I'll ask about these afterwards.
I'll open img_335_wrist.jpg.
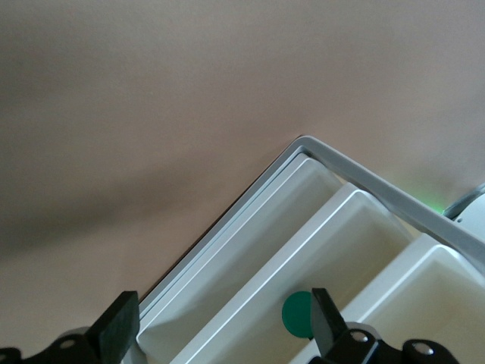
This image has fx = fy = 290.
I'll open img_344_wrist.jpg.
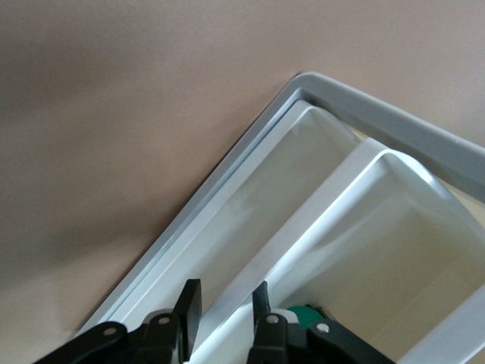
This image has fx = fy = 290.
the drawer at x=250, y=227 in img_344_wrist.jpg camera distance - 22 cm
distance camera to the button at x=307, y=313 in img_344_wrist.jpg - 18 cm
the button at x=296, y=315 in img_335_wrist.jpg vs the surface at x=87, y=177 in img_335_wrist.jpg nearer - the surface at x=87, y=177 in img_335_wrist.jpg
